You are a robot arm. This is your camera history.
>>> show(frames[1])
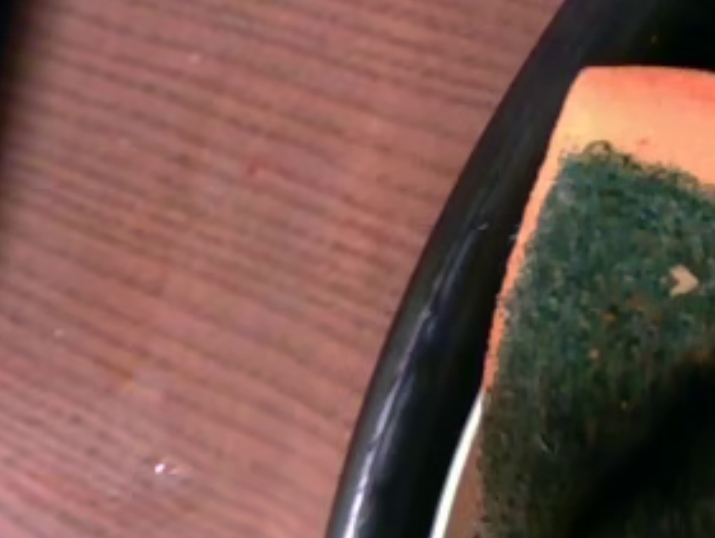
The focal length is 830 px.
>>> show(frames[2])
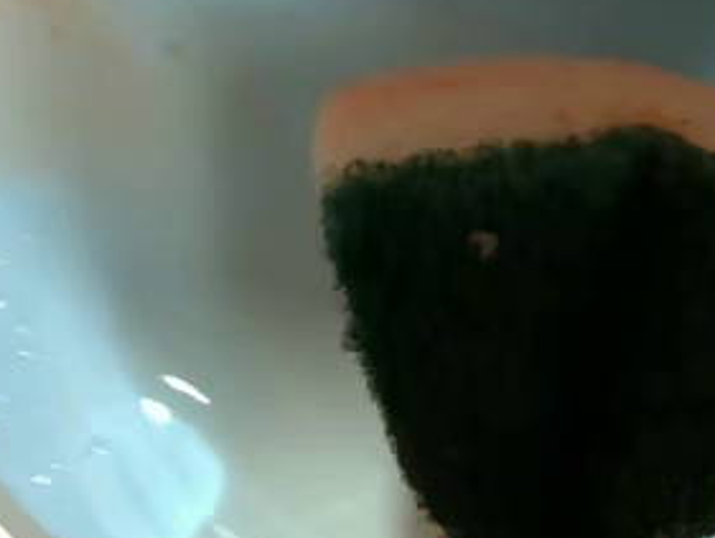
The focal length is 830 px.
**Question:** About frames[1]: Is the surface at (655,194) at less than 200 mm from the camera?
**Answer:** Yes.

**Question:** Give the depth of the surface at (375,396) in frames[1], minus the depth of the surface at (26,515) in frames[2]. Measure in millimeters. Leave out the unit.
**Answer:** -29

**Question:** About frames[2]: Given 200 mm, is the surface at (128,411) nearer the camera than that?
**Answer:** Yes.

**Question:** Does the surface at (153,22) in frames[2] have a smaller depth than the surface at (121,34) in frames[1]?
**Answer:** Yes.

